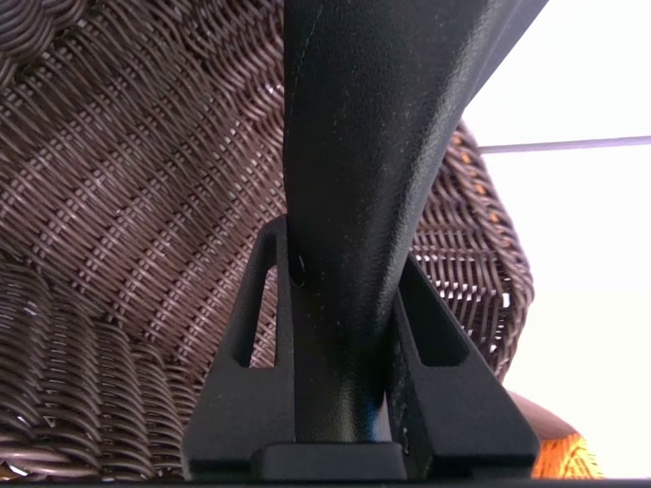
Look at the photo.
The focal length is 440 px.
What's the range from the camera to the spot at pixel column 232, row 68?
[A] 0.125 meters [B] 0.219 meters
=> B
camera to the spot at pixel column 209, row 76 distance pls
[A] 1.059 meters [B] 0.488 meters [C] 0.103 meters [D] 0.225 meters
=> D
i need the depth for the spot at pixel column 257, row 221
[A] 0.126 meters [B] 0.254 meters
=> B
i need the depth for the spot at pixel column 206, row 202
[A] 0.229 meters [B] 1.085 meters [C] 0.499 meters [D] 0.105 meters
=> A
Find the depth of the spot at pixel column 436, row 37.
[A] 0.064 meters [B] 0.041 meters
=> A
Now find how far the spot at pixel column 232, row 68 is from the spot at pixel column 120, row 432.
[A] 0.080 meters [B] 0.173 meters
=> B
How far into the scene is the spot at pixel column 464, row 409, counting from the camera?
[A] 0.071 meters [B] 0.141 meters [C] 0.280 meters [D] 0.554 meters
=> A
